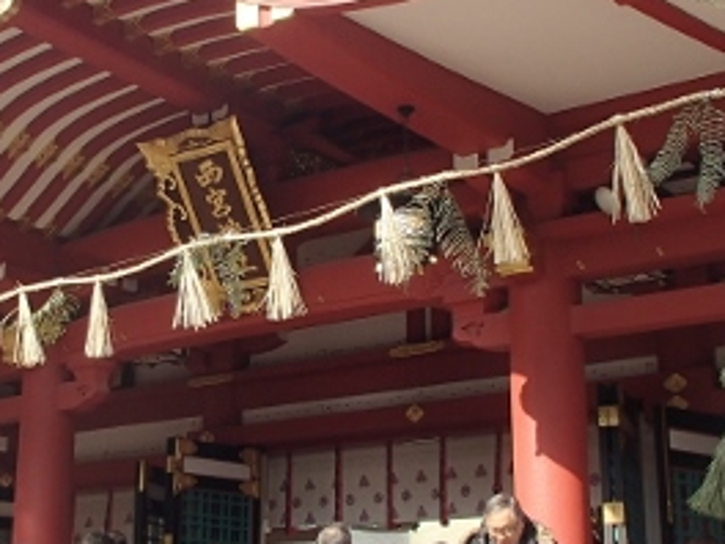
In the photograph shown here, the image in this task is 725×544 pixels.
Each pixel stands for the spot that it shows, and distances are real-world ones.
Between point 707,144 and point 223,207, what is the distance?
3.78 meters

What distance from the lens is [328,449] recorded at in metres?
12.0

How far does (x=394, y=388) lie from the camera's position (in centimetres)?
1141

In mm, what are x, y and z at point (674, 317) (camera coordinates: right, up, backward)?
(1758, -257, -8063)

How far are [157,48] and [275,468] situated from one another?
454cm

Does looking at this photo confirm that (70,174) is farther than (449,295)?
Yes

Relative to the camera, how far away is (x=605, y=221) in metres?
8.18

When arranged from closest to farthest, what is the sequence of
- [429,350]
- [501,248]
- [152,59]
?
1. [501,248]
2. [152,59]
3. [429,350]

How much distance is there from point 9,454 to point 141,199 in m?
4.31

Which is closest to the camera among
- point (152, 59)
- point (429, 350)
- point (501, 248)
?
point (501, 248)

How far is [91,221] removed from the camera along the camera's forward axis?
11.2m

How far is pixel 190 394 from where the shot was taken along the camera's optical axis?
1228 centimetres

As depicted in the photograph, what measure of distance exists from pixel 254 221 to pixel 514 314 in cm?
202

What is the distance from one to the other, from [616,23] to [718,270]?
112 inches

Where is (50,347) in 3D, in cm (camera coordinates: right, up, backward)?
(-238, -58, -1058)

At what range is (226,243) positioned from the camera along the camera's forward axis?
27.7ft

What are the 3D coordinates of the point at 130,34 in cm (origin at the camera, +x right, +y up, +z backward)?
(-150, 154, -900)

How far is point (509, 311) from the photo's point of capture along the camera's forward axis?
844 centimetres

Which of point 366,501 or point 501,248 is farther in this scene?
point 366,501

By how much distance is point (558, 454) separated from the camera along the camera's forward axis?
795cm

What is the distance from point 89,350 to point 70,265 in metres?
2.40

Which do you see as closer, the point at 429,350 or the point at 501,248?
the point at 501,248

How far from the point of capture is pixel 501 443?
11.1 m
